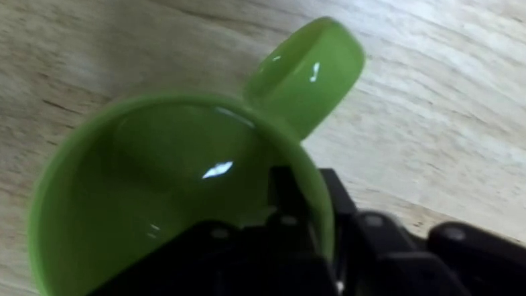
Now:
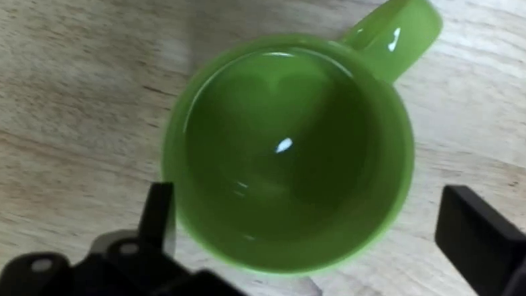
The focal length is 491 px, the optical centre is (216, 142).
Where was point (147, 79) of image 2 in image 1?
[49, 93]
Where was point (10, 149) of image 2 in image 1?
out of view
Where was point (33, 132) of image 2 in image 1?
out of view
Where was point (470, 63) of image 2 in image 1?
[383, 100]
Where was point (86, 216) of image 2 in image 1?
out of view
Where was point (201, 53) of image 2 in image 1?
[109, 69]
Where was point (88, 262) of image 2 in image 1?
on the gripper
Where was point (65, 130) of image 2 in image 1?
out of view
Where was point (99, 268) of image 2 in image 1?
on the gripper
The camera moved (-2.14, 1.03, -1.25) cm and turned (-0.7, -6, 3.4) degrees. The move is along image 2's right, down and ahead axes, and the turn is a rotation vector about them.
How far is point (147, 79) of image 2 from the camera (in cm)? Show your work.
Same point in image 1: (49, 93)
Lens distortion: small
Without the rotation = (49, 93) rotated by (0.7, 6, -3.4) degrees = (102, 97)
Parallax in x = 102 − 147 = -45 px
Pixels from centre = 102 − 216 = -114 px
Depth = (focal length × move right − pixels from centre × move ahead) / parallax = (491 × (-2.14) − (-114) × (-1.25)) / (-45) = (-1050.74 − 142.5) / (-45) = -1193.24 / (-45) = 26.5 cm
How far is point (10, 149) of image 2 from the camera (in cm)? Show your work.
Same point in image 1: out of view, so can't triangulate
Depth by eye ≈ 27.3 cm
